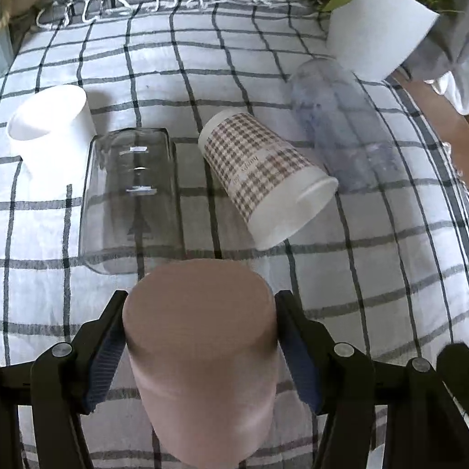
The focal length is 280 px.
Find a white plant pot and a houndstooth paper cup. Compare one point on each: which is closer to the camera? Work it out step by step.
White plant pot: pixel (379, 29), depth ~ 22.6 cm
Houndstooth paper cup: pixel (260, 175), depth ~ 16.7 cm
Compare the depths: 16.7 < 22.6
Closer: houndstooth paper cup
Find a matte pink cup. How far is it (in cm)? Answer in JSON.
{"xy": [201, 353], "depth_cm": 8.3}
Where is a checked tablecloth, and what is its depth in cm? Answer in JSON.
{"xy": [388, 262], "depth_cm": 21.2}
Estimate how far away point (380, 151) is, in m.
0.193
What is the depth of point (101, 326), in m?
0.088
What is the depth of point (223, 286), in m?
0.103
